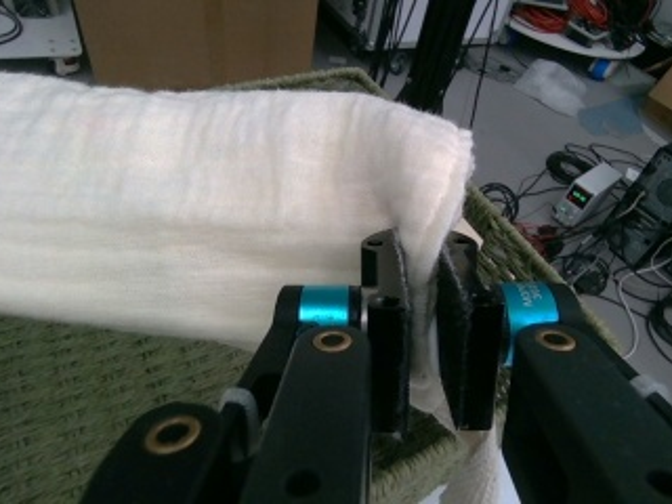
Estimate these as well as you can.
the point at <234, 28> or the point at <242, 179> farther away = The point at <234, 28>.
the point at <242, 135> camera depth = 0.161 metres.
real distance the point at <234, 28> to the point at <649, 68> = 2.189 metres.
